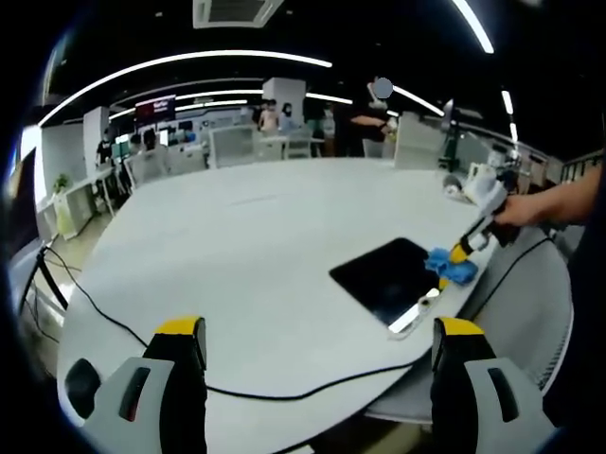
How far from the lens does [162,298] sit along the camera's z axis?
0.243 m

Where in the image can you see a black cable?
(268, 398)

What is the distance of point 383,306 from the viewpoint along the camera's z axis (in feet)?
0.874

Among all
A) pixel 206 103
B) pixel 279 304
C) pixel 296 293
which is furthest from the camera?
pixel 206 103

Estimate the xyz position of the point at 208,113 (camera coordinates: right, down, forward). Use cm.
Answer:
(-270.3, -304.3, 400.3)

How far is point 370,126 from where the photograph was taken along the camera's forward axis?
1.532m

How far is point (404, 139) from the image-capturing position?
3.698 feet

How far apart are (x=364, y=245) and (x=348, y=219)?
0.398ft

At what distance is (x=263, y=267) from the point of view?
33.8cm

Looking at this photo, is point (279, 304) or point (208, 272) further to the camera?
point (208, 272)

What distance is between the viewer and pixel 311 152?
10.927 ft

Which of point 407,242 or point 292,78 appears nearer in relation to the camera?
point 407,242

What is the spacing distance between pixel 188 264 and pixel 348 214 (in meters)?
0.417

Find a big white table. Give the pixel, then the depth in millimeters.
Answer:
[246, 246], 389 millimeters

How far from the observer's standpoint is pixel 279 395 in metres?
0.155

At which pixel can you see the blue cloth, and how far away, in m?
(449, 267), 0.323 m

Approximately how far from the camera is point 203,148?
224.1cm

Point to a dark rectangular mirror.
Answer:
(386,278)

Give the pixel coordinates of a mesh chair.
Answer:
[530, 303]

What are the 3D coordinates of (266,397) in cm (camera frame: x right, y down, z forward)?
(-4.9, 17.2, 15.1)

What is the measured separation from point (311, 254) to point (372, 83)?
6.009ft

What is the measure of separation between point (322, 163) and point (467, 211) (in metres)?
0.874
